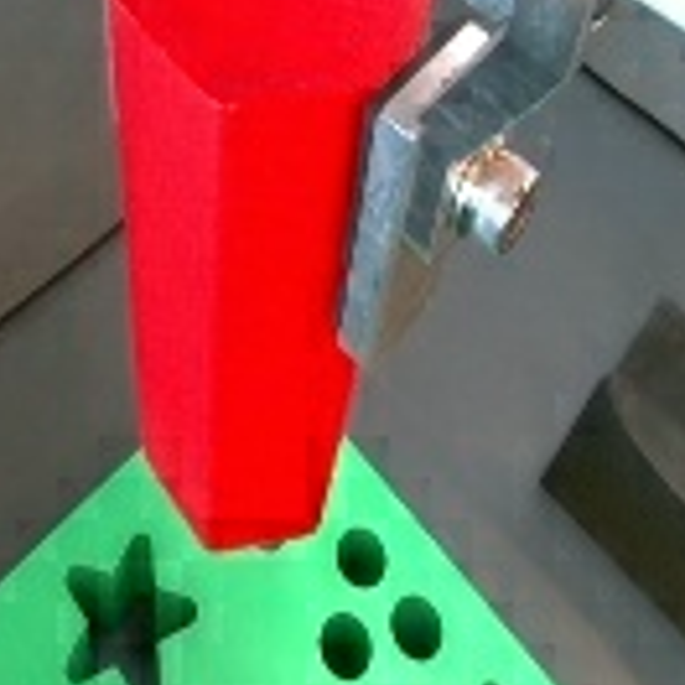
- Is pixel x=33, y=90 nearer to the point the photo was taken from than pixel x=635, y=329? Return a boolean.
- true
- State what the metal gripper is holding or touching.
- The gripper is touching a tall red prism-shaped peg.
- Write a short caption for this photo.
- Red peg above a green shape-sorting board
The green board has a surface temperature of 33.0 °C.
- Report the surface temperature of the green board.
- The green board's surface temperature is 33.0 °C.
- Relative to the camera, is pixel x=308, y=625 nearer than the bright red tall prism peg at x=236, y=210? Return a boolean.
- false
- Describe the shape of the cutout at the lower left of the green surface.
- The cutout is shaped like a star with rounded points.
